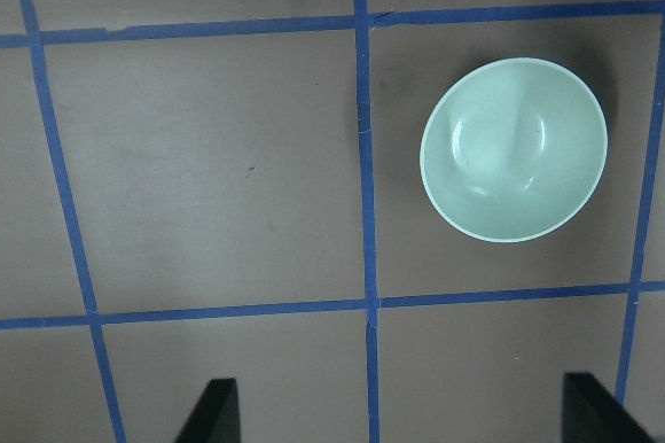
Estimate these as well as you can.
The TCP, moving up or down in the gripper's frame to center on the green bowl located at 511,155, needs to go 5.9 cm up.
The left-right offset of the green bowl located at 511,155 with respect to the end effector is 11.1 cm right.
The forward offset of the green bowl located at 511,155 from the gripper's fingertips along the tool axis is 27.8 cm.
